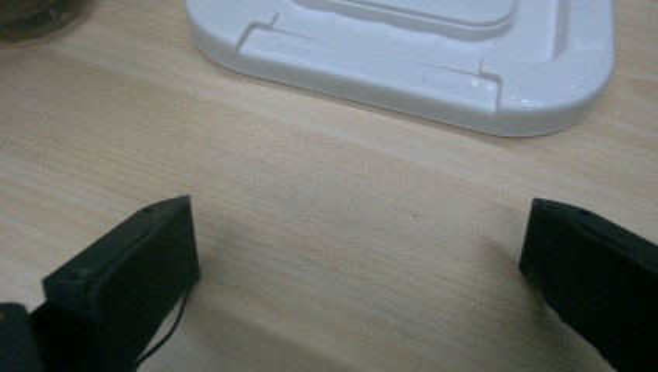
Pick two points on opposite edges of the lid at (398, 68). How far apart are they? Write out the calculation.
Actual size ≈ 13.8 cm
Endpoints: (228, 68), (612, 68)
Apparent size = 612 - 228 = 384 px
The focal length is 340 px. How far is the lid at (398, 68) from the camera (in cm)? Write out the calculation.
Distance = focal length × actual size / apparent size = 340 × 13.8 / 384 = 12.2 cm
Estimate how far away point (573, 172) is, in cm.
11.0
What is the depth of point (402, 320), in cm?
9.0
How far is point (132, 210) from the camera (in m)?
0.104
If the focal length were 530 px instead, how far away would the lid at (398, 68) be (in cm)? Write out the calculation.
Distance = focal length × actual size / apparent size = 530 × 13.8 / 384 = 19.0 cm
